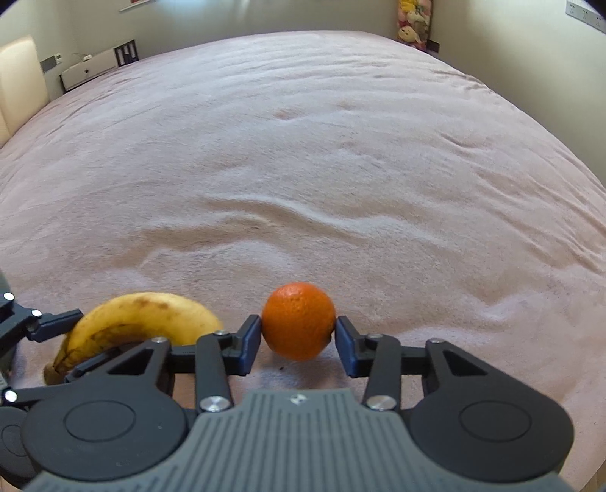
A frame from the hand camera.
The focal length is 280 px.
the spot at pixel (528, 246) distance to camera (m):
0.231
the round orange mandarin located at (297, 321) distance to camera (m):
0.129
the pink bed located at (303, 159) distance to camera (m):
0.320
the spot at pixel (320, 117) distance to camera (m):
0.394
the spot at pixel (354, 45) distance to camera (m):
0.807
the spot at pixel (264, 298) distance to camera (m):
0.212
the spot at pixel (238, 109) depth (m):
0.435
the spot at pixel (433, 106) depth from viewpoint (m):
0.444
